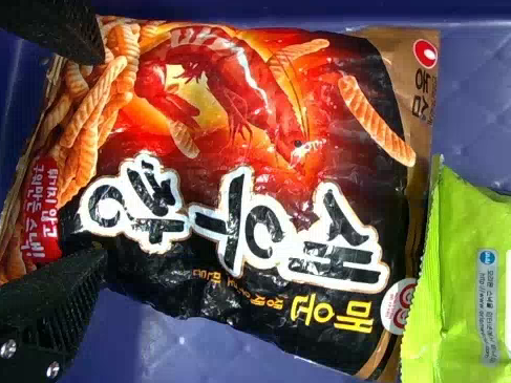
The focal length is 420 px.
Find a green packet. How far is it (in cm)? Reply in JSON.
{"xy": [501, 325], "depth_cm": 15.3}
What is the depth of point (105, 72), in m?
0.191
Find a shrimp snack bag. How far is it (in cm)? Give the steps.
Position in the image: (243, 168)
Endpoints: (35, 132), (424, 210)
Span in the image = √((424 - 35)² + (210 - 132)²) = 397 px
Real span ≈ 18.4 cm
Distance from the camera = focal length × real span / span in the image = 420 × 18.4 / 397 = 19.5 cm
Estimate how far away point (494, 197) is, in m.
0.175
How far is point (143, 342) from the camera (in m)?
0.231
